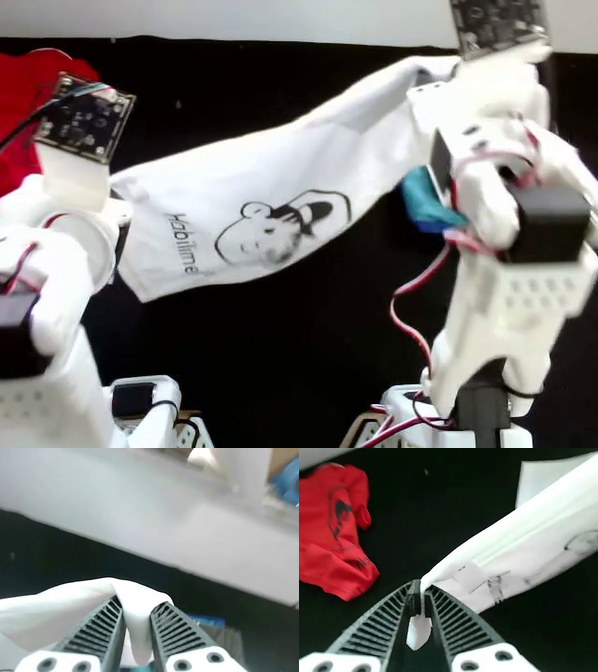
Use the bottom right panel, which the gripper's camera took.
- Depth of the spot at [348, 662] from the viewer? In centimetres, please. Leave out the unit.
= 7.1
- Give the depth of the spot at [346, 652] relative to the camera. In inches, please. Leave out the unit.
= 3.1
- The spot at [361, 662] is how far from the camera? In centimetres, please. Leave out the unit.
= 7.1
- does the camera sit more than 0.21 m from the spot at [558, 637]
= yep
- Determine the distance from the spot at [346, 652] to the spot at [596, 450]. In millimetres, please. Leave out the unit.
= 494
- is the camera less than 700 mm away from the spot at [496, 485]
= yep
